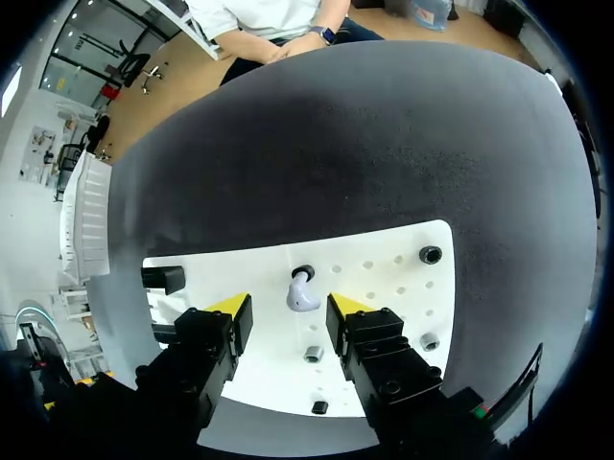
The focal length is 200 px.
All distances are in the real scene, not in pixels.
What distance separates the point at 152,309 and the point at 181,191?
14.7cm

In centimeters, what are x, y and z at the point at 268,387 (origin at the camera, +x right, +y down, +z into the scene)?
(-2.4, 14.3, 13.3)

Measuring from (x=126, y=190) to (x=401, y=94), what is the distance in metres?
0.38

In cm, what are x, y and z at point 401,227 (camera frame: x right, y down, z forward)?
(6.5, 0.3, 11.4)

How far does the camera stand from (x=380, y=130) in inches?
5.03

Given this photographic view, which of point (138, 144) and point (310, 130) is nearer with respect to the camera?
point (310, 130)

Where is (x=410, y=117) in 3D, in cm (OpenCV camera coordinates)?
(8.6, -8.0, 12.1)

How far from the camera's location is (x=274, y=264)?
0.14 m

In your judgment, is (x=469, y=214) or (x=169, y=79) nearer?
(x=469, y=214)

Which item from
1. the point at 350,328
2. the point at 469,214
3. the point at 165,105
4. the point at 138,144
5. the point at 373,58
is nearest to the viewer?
the point at 350,328

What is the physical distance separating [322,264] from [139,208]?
247 mm

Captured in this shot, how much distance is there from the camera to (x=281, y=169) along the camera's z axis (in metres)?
0.15

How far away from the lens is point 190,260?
6.43 inches

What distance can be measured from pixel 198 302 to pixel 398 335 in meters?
0.16

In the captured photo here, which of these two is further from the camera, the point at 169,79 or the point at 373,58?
the point at 169,79

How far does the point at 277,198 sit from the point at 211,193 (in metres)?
0.07

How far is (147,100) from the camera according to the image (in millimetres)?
1625

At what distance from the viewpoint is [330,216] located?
0.444ft

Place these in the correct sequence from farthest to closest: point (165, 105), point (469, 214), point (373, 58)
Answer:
point (165, 105) → point (373, 58) → point (469, 214)

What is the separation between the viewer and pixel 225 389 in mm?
146

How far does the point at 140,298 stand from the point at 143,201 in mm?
133

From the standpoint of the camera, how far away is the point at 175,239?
7.20 inches

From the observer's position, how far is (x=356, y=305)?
0.306 ft
